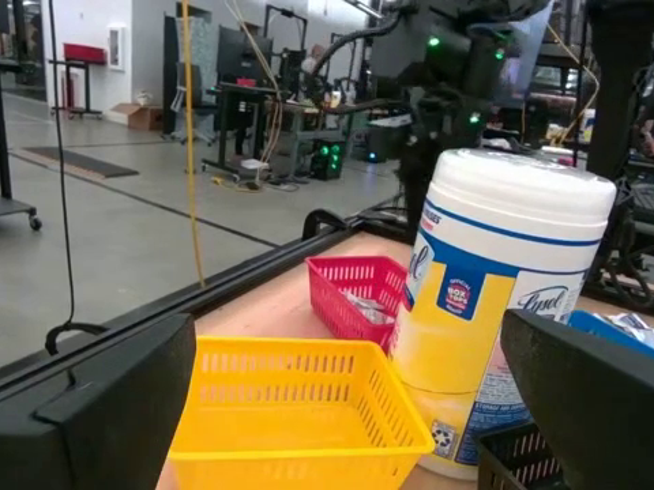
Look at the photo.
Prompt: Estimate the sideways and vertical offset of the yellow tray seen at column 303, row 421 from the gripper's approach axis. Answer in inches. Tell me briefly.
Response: You'd move 0.5 inches left and 7.1 inches down.

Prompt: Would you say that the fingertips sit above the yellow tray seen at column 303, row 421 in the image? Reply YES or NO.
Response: YES.

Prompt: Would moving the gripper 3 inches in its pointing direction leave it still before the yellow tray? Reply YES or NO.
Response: YES

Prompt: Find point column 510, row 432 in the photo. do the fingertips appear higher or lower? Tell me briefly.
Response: The fingertips are higher in the photo.

